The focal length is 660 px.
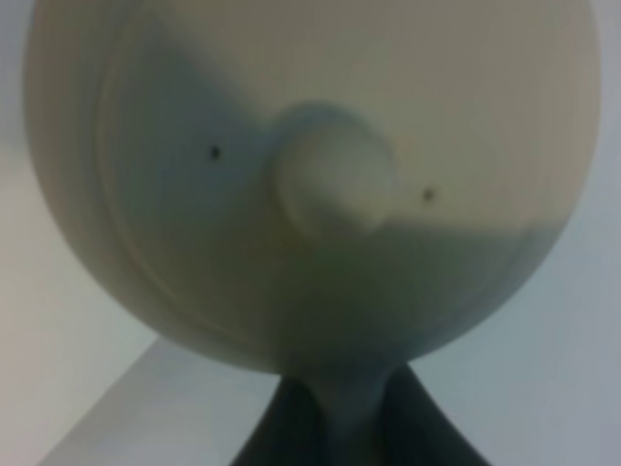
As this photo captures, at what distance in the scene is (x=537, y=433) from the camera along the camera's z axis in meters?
0.35

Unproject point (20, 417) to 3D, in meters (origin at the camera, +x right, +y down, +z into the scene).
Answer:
(-0.145, 0.092, 0.339)

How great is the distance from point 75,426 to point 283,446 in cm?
35.2

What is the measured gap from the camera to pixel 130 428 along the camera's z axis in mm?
444

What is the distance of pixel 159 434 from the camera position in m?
0.44

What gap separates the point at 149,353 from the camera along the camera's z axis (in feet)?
1.29

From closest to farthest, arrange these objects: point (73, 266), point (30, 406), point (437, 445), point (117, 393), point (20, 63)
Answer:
point (437, 445)
point (20, 63)
point (73, 266)
point (30, 406)
point (117, 393)

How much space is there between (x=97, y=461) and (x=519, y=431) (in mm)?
275

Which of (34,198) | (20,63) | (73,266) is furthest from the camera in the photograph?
(73,266)

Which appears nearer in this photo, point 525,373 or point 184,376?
point 525,373

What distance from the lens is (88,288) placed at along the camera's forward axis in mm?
286

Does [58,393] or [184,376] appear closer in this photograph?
[58,393]

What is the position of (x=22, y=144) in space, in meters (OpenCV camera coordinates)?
(-0.083, -0.025, 0.194)

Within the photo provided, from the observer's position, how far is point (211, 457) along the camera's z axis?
0.43m

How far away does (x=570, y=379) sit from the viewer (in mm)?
348

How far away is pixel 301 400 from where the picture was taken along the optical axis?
102 mm

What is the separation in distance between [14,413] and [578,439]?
286 millimetres

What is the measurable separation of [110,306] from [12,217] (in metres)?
0.10

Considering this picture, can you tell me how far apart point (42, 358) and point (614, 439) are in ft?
0.95

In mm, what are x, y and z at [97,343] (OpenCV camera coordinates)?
(-105, 55, 334)

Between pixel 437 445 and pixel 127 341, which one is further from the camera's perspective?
pixel 127 341

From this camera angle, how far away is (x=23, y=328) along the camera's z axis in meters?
0.28

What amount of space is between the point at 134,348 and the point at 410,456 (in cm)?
30.5
